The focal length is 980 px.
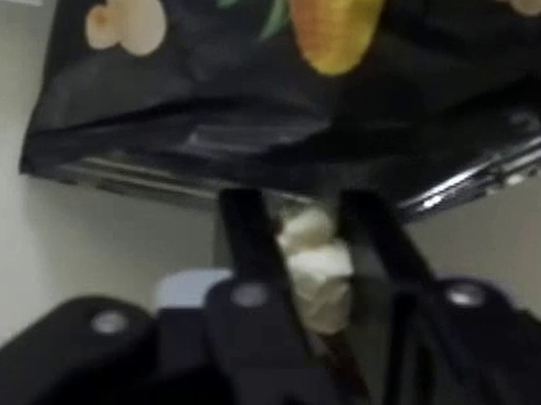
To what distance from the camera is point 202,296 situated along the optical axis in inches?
5.50

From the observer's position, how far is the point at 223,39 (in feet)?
0.53

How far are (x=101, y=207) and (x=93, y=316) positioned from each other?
0.07 m

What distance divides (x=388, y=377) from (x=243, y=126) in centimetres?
4.6

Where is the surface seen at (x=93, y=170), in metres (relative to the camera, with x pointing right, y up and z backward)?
(-0.033, 0.006, -0.178)

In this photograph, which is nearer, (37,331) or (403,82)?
(37,331)

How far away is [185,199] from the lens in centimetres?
18.7

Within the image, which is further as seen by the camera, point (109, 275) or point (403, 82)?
point (109, 275)

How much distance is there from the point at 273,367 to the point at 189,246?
94 mm

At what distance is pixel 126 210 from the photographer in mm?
194

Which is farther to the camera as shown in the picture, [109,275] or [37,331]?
[109,275]

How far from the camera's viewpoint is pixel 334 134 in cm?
15.8

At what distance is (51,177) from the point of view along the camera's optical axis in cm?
18.4

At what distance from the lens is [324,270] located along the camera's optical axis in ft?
0.52

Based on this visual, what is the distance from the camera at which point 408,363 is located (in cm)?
13.5

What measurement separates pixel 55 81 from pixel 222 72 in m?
0.04

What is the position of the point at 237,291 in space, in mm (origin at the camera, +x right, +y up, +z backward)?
(-5, -12, -131)

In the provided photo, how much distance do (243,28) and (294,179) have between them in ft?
0.09

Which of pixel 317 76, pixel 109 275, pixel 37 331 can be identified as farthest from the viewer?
pixel 109 275

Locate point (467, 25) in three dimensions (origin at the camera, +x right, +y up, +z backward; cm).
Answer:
(3.0, 2.8, -15.9)

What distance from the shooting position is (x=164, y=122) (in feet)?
0.54

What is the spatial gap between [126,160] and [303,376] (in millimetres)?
74

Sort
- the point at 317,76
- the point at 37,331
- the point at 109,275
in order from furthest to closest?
the point at 109,275 → the point at 317,76 → the point at 37,331
